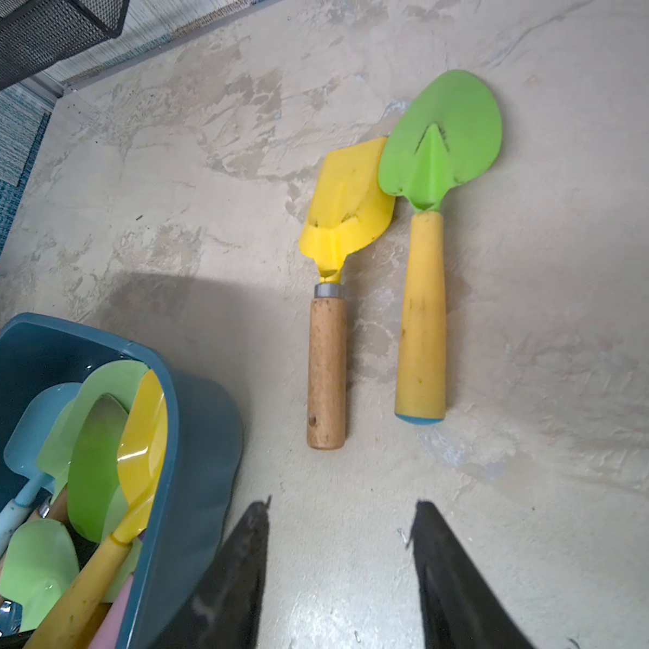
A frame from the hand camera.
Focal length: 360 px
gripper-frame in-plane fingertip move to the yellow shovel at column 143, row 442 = Left 14cm / down 10cm.
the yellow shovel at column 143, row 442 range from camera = 26cm.
